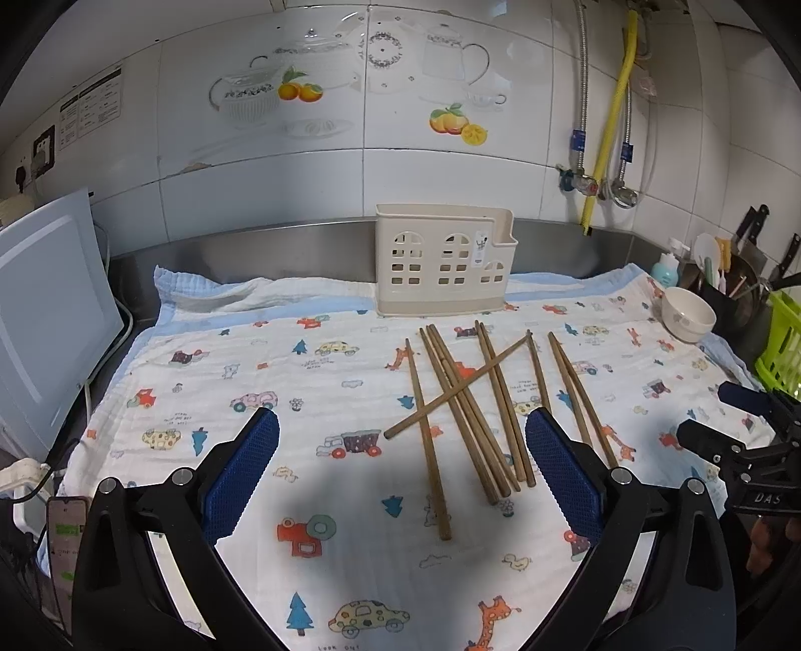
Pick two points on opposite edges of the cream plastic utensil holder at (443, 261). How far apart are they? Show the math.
Physical size ~ 15.4 cm
Opposite edges: (446, 205), (446, 315)
Apparent size = 315 - 205 = 110 px
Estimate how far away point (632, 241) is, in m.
0.57
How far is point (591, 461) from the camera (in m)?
0.07
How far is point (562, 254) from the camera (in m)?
0.55
